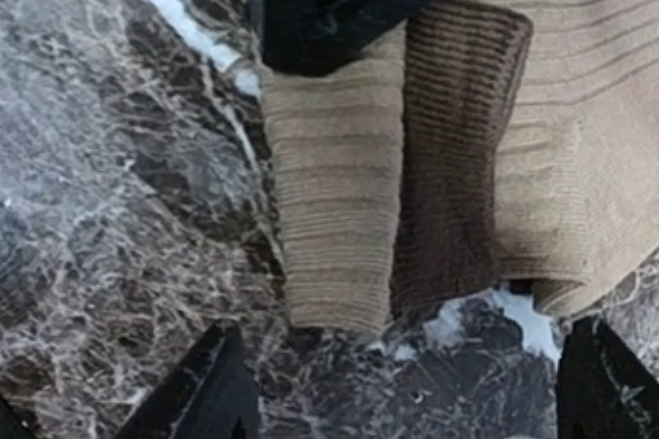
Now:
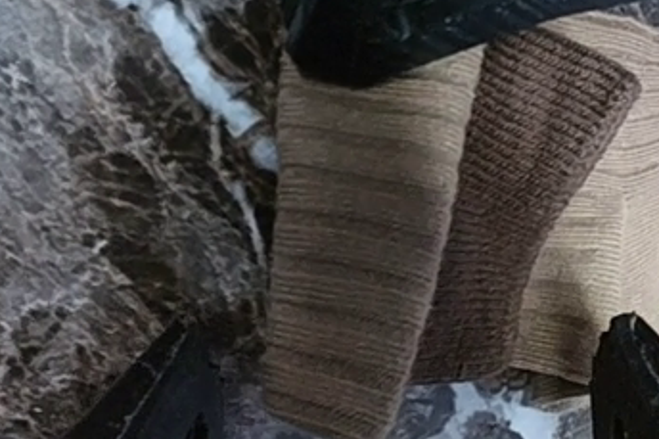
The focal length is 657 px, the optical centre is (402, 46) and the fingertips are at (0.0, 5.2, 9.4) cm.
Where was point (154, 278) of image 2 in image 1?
[172, 187]
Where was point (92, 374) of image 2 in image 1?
[132, 271]
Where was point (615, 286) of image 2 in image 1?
[581, 196]
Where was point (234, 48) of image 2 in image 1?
[212, 7]
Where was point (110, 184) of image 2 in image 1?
[132, 117]
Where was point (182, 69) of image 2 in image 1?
[176, 27]
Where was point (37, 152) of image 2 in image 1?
[76, 98]
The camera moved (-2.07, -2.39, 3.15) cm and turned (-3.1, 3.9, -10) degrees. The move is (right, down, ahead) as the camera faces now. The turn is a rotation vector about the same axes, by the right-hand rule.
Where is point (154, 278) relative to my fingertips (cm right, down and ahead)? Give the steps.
In image 1: (172, 187)
Lens distortion: too large to triangulate
Depth by eye ≈ 9.4 cm
Right of the camera ≈ -3.9 cm
Down from the camera ≈ 3.7 cm
Offset = (right, down, depth) - fingertips = (-3.9, 3.7, 9.4) - (0.0, 5.2, 9.4) = (-3.9, -1.5, 0.0) cm
Would the fingertips close on that exact spot? maybe
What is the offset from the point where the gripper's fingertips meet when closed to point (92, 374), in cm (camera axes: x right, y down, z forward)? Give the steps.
In image 1: (132, 271)
Lens distortion: too large to triangulate
Depth by eye ≈ 8.8 cm
Right of the camera ≈ -5.0 cm
Down from the camera ≈ 5.2 cm
Offset = (right, down, depth) - fingertips = (-5.0, 5.2, 8.8) - (0.0, 5.2, 9.4) = (-5.0, 0.0, -0.6) cm
Would the fingertips close on that exact spot? maybe
